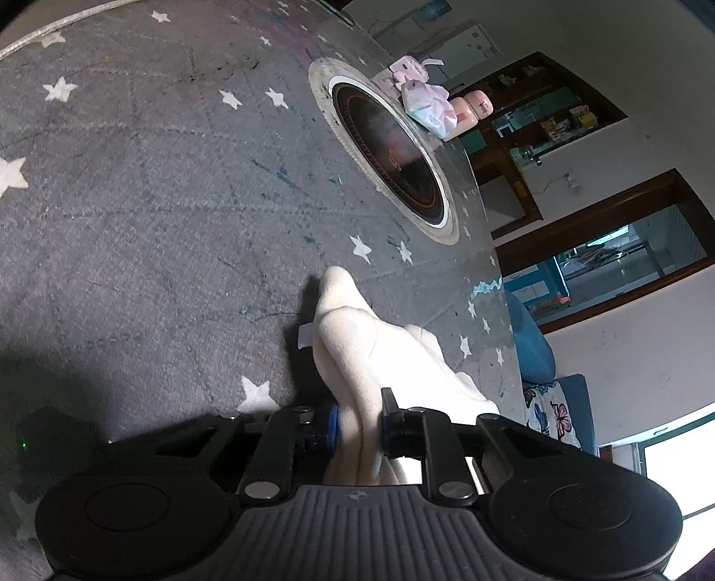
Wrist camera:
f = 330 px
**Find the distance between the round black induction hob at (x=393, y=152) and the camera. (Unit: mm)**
~410 mm.

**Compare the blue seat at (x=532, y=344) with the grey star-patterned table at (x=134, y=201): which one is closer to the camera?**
The grey star-patterned table.

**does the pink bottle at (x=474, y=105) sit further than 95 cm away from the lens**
Nope.

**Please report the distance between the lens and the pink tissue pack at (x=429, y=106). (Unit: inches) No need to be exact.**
~21 in.

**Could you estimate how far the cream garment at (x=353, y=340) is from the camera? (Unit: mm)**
~144 mm.

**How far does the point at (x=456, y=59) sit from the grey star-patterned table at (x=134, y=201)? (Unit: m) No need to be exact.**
~4.63 m.

